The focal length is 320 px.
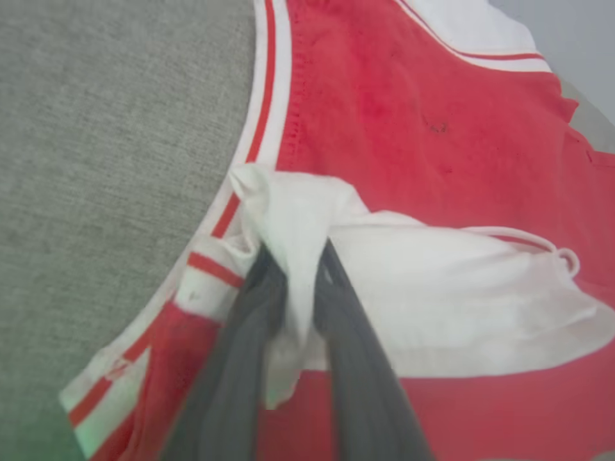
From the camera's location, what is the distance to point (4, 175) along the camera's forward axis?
0.273 ft

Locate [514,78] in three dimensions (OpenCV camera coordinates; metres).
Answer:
(0.141, -0.104, 0.207)

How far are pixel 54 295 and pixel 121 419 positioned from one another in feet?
0.123

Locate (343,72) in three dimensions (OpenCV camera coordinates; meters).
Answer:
(0.016, -0.072, 0.141)

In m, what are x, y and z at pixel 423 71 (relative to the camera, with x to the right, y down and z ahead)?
(0.064, -0.089, 0.171)

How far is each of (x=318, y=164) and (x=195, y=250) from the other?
0.194ft

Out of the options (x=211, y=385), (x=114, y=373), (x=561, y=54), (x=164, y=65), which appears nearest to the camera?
(x=211, y=385)

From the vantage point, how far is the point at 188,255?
0.328ft

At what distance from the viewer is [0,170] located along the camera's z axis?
83mm

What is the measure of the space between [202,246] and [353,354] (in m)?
0.056

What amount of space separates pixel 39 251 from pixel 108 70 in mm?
63

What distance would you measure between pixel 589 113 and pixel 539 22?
243 millimetres

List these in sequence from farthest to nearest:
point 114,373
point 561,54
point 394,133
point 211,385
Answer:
point 561,54 → point 394,133 → point 114,373 → point 211,385

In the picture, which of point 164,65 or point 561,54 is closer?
point 164,65

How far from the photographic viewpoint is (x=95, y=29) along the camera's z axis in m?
0.104

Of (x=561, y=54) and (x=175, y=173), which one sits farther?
(x=561, y=54)

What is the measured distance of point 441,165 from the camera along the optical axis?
0.162 meters

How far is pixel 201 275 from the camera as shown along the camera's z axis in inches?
3.64

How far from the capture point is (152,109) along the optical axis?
0.106m

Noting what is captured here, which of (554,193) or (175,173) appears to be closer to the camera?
(175,173)

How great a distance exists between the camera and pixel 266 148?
0.392 feet

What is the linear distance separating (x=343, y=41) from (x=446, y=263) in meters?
0.112

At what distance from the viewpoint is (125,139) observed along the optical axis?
0.327ft
